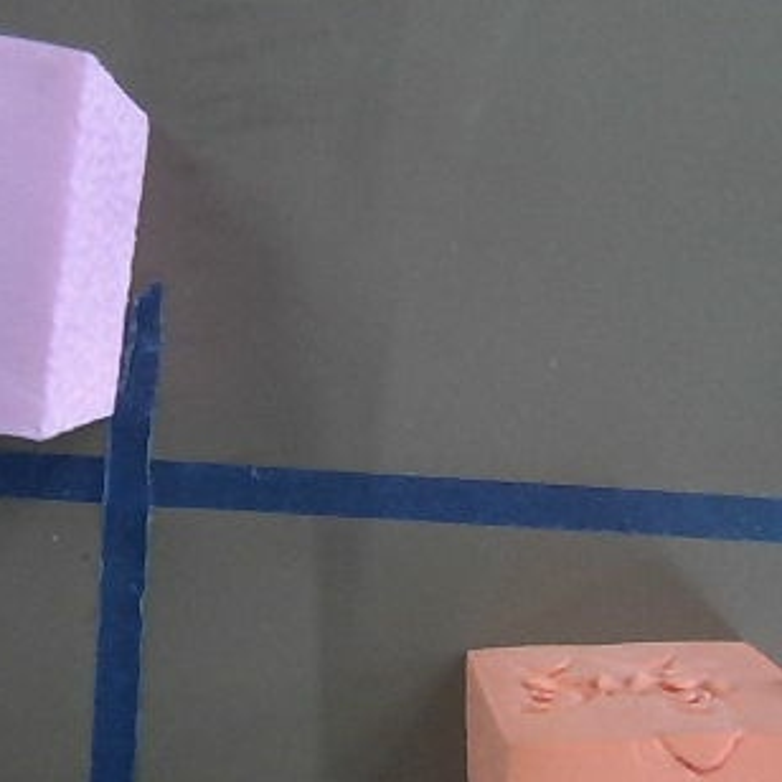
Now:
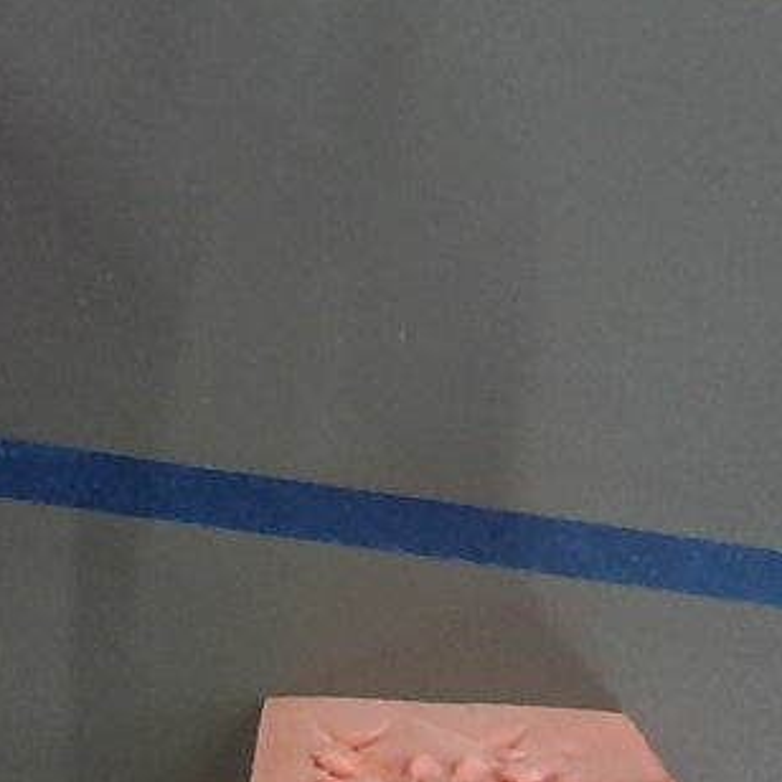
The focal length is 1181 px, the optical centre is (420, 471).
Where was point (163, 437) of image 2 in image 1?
[377, 455]
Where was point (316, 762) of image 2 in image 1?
[526, 686]
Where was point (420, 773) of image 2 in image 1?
[605, 686]
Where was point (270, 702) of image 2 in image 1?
[472, 653]
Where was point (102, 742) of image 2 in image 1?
[345, 695]
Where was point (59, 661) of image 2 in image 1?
[309, 634]
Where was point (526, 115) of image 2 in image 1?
[633, 188]
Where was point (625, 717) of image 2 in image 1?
[746, 644]
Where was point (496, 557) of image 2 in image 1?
[635, 527]
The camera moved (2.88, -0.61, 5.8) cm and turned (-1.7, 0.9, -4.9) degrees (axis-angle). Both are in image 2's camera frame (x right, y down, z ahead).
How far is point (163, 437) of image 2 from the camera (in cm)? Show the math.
In image 1: (377, 455)
Lens distortion: small
With the camera's turn undone = (377, 455) rotated by (1.7, -0.9, 4.9) degrees = (361, 416)
Disparity in x = 361 - 163 = 198 px
Pixels from centre = 361 - 420 = -59 px
Depth = (focal length * move right - pixels from centre * move ahead) / disparity = (1181 * 2.88 - (-59) * 5.8) / 198 = (3401.28 - (-342.2)) / 198 = 3743.48 / 198 = 18.9 cm
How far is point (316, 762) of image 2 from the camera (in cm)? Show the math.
In image 1: (526, 686)
Lens distortion: small
With the camera's turn undone = (526, 686) rotated by (1.7, -0.9, 4.9) degrees = (490, 657)
Disparity in x = 490 - 316 = 174 px
Pixels from centre = 490 - 420 = 70 px
Depth = (focal length * move right - pixels from centre * move ahead) / disparity = (1181 * 2.88 - 70 * 5.8) / 174 = (3401.28 - 406) / 174 = 2995.28 / 174 = 17.2 cm
